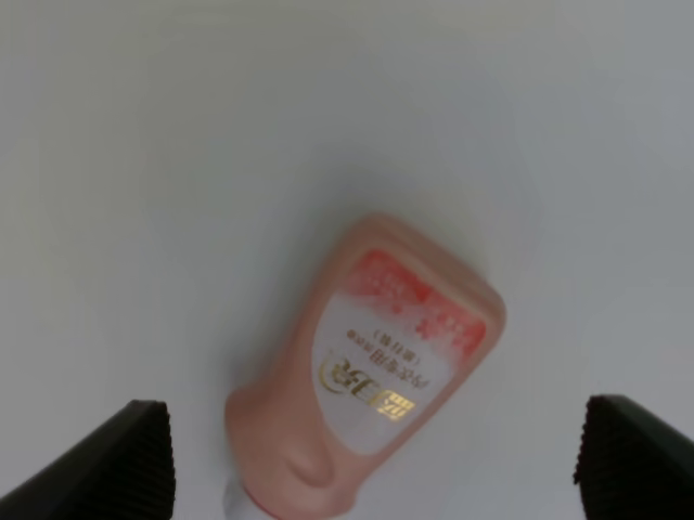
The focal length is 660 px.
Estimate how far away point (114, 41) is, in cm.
19.5
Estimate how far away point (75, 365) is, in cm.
23.0
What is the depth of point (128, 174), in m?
0.207
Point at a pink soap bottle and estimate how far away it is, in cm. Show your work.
Location: (398, 322)
Edge pixels: (284, 346), (409, 436)
Apparent size = sqrt((409 - 284)^2 + (436 - 346)^2) = 154 px
Physical size ≈ 4.5 cm
Depth = focal length * physical size / apparent size = 660 * 4.5 / 154 = 19.3 cm
